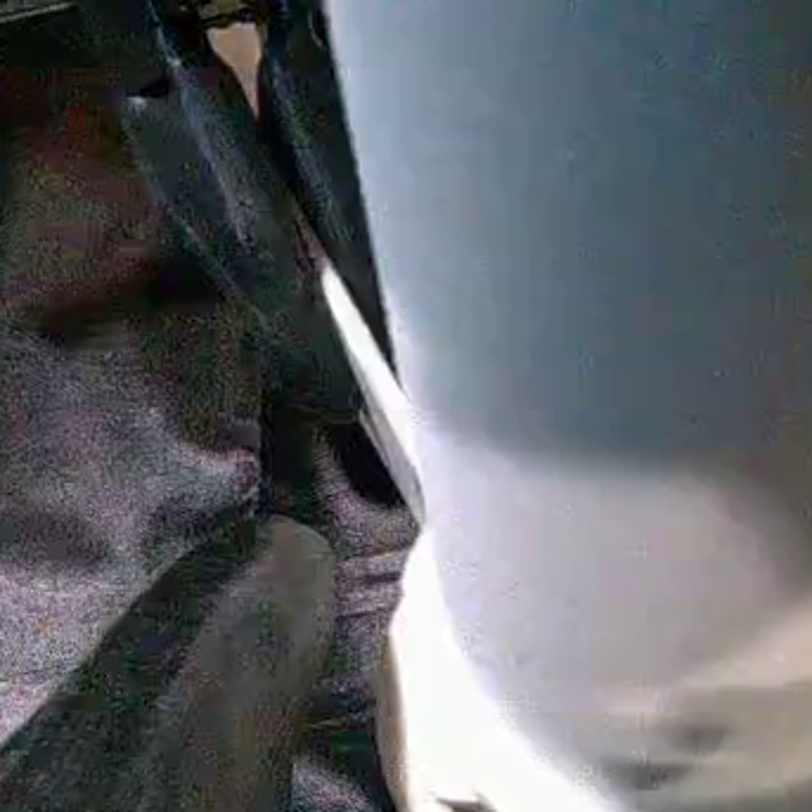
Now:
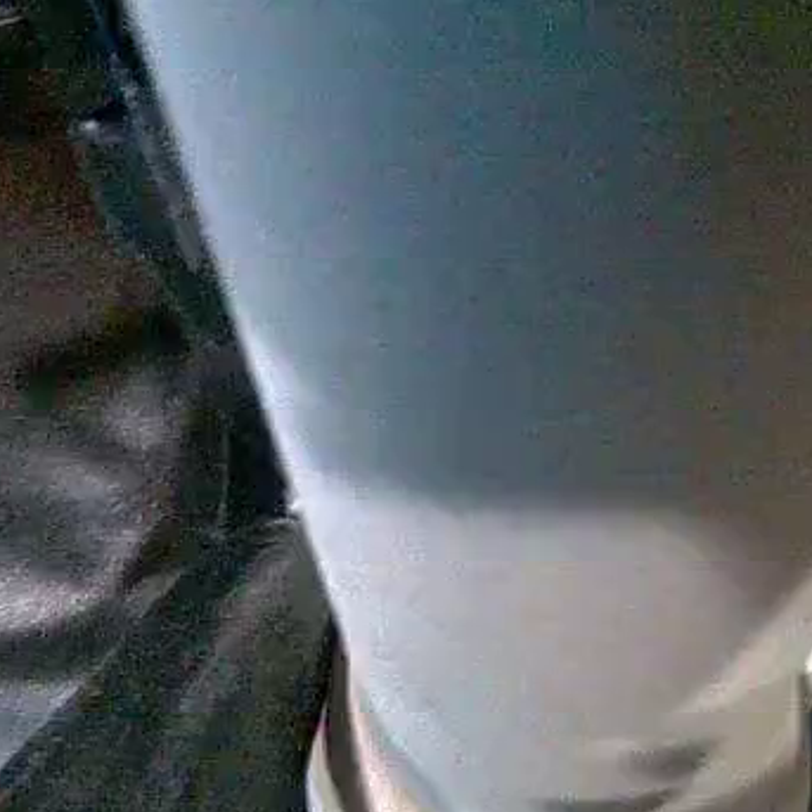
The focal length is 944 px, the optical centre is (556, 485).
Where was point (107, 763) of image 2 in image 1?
on the gripper
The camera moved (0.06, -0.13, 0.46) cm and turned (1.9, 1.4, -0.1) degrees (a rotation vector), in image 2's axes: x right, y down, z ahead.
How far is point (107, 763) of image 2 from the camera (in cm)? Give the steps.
Same point in image 1: it moves with the camera, so can't triangulate
Estimated depth ≈ 6.1 cm
